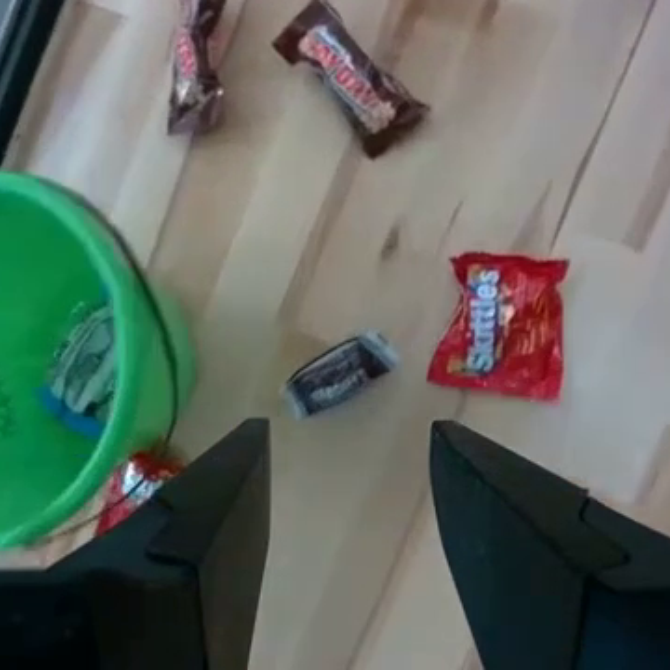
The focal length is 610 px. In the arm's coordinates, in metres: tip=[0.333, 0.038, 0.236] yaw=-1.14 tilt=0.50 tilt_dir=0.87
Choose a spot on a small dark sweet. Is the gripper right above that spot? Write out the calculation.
Small dark sweet: pixel (337, 373)
Going straight down, the gripper lands at: (413, 415)
Gap right in the image ≈ -0.041 m
Gap up in the image ≈ 0.023 m
Image right, in the arm's axes = (cos(yaw), sin(yaw)) = (cos(-1.14), sin(-1.14)) = (0.418, -0.909)
Image up, in the arm's axes = (-sin(yaw), cos(yaw)) = (0.909, 0.418)
Move = gap right * image right + gap up * image up = -0.041 * (0.418, -0.909) + 0.023 * (0.909, 0.418) = (0.004, 0.047) m
Goal = tip + move = (0.333, 0.038) + (0.004, 0.047) = (0.337, 0.085) m
Length of the move = sqrt(0.004^2 + 0.047^2) = 0.047 m
Lined up (within 0.02 m)? 0.047 >= 0.02, so no
